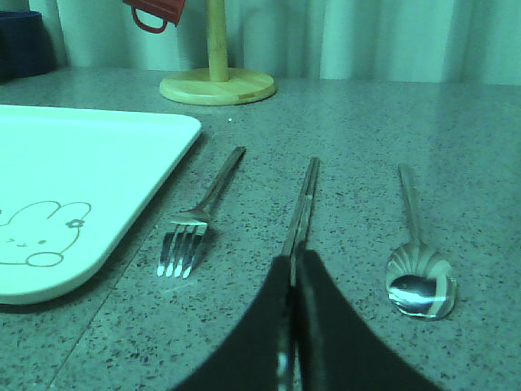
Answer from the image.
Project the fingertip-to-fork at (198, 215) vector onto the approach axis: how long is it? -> 16.7 cm ahead.
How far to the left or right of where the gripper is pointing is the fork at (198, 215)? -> Around 6.3 cm left.
